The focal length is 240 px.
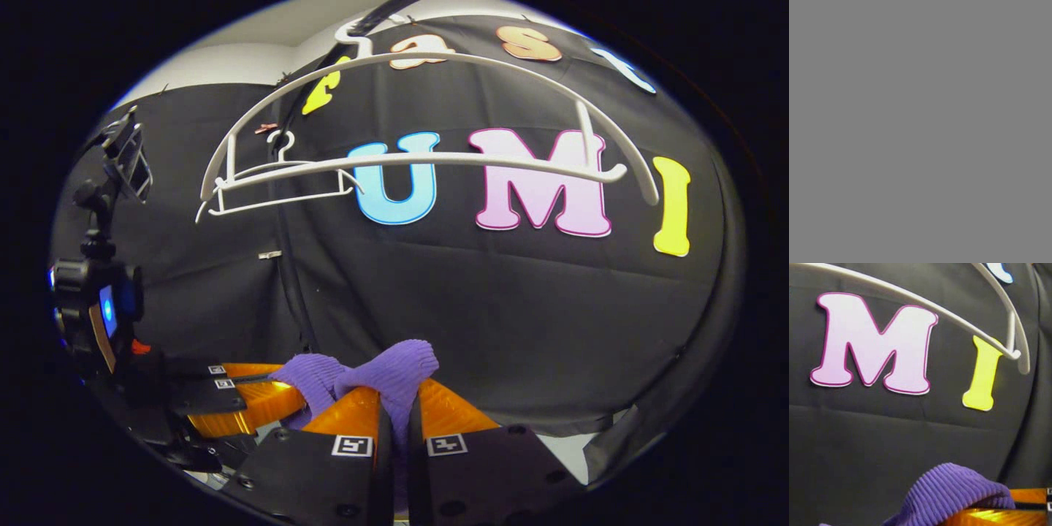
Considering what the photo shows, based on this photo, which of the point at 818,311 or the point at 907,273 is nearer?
the point at 818,311

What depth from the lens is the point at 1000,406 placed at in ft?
2.636

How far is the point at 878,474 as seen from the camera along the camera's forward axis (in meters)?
0.596

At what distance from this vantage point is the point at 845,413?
540mm

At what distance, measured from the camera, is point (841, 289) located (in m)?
0.549

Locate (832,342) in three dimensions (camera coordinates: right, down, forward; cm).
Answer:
(-19.4, -14.2, 52.1)

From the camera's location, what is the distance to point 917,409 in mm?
630

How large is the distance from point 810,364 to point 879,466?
1.114 ft

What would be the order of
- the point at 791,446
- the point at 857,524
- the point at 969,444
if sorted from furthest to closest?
the point at 969,444 > the point at 857,524 > the point at 791,446

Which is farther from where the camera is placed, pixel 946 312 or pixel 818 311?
pixel 818 311

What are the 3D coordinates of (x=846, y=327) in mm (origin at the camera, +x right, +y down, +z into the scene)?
(-161, -186, 541)

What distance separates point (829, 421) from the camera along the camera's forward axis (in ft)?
1.716

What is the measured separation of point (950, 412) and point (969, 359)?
7.54 inches

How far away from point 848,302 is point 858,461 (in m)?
0.462

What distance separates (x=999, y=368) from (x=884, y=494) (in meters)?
0.589

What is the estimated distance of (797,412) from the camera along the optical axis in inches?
19.15

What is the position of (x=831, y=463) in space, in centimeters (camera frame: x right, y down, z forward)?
(-21.4, 19.3, 53.2)

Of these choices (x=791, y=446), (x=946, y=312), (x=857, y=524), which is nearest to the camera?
(x=946, y=312)

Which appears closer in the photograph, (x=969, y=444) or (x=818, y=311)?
(x=818, y=311)

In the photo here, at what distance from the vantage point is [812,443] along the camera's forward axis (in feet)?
1.661

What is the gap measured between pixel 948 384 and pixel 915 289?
0.317m

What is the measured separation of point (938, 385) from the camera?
2.161 ft

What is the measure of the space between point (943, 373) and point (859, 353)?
0.239 meters
